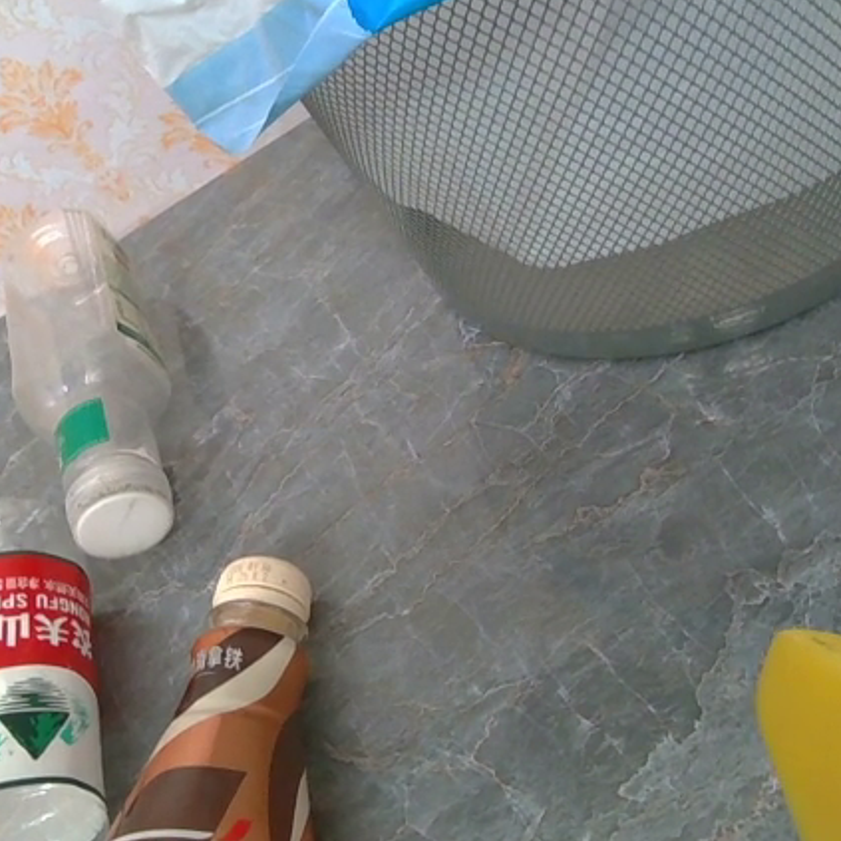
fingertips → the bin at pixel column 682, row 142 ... 16.5 centimetres.
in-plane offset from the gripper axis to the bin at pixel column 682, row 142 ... Right by 8.1 centimetres / up by 3.8 centimetres.
